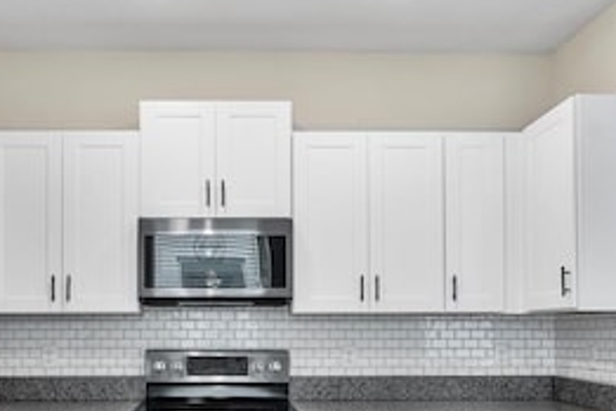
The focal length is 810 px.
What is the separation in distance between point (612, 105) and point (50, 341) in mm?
2927

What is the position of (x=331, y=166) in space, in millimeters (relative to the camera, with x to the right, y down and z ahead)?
(107, -180, 4113)

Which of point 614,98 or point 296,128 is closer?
point 614,98

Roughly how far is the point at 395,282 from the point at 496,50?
1435 millimetres

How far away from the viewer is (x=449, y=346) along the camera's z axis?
4408 mm

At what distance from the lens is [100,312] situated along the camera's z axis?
3967 mm

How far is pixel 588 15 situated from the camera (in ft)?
13.6

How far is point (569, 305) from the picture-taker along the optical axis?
11.7 ft

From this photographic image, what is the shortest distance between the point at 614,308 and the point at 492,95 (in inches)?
61.3

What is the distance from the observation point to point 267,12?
3.99 meters

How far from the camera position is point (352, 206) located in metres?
4.10

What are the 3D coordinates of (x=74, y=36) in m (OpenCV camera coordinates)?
(-1.20, -0.85, 4.19)

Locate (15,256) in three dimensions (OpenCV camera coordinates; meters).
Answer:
(-1.45, 0.25, 3.88)

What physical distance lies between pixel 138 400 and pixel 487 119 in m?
2.43

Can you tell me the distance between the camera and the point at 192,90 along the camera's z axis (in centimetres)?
442

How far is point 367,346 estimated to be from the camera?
4349 millimetres

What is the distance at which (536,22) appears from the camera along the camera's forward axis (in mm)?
4221

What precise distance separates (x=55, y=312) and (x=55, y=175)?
0.68 meters

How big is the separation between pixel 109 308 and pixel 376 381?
4.85 ft
